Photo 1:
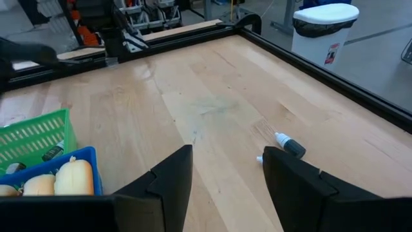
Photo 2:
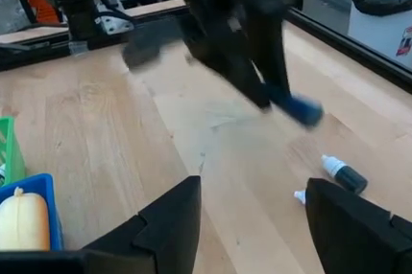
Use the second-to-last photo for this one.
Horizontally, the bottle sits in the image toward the right.
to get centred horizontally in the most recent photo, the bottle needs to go left.
